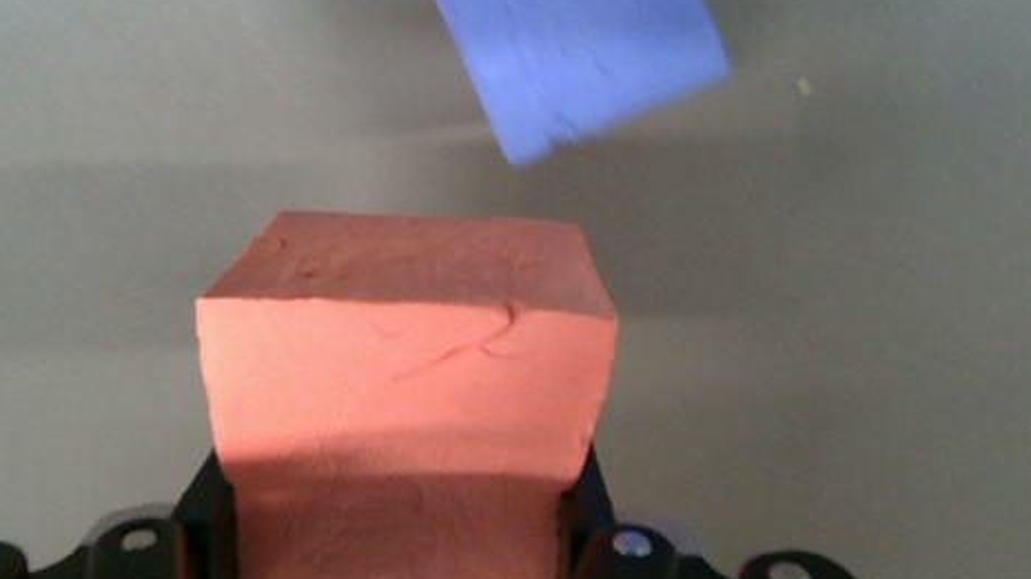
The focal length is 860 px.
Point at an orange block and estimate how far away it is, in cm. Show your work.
Location: (406, 369)
Edge pixels: (214, 433), (588, 446)
Size in pixels = sqrt((588 - 214)^2 + (446 - 433)^2) = 374 px
Physical size: about 5.9 cm
Depth = focal length * physical size / size in pixels = 860 * 5.9 / 374 = 13.6 cm
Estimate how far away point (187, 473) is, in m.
0.306
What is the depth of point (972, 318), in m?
0.298
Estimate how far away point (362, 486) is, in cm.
13.7
